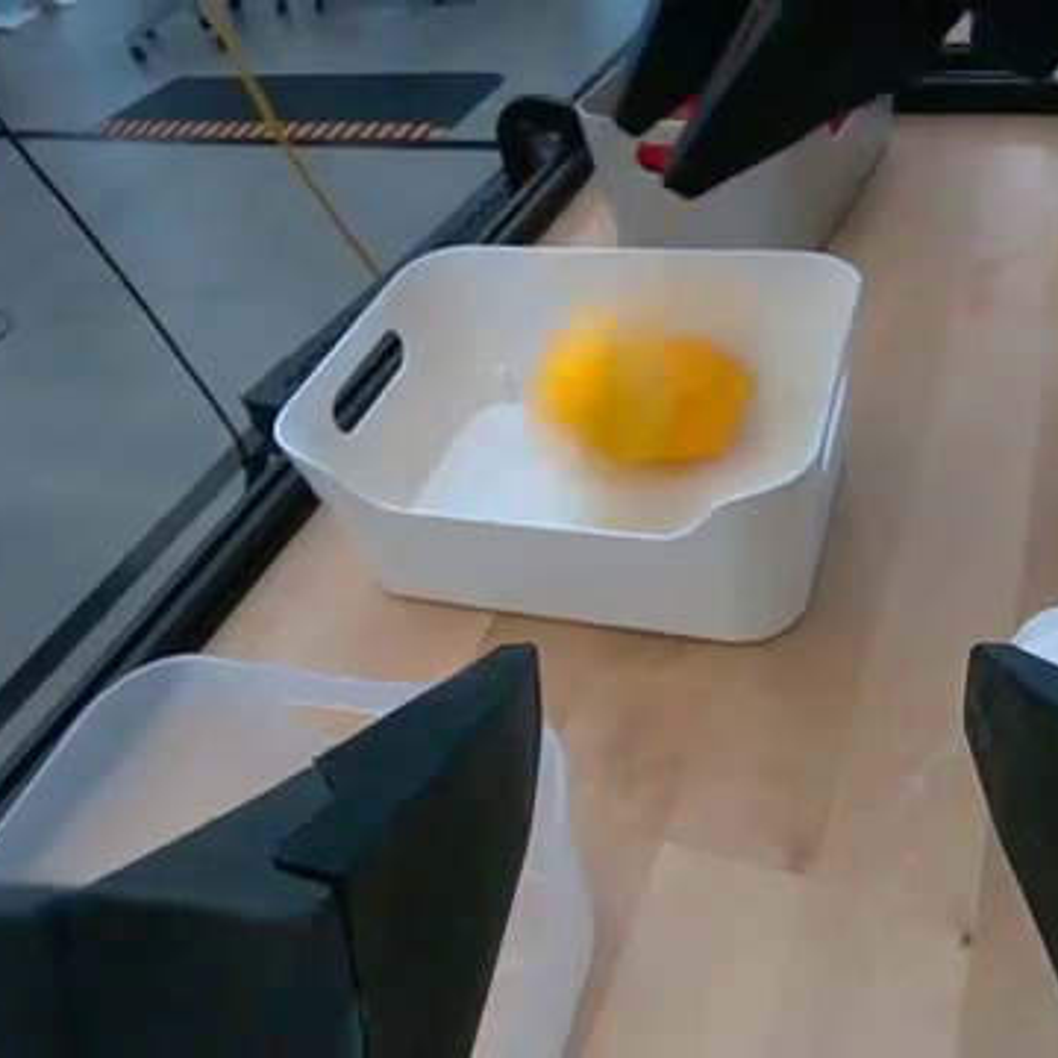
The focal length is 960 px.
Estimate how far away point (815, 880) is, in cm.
27.8
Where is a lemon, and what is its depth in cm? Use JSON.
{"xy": [642, 386], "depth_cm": 38.0}
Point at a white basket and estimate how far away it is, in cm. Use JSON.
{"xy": [498, 527], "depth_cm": 32.1}
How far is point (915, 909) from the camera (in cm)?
26.9
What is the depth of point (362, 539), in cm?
35.6
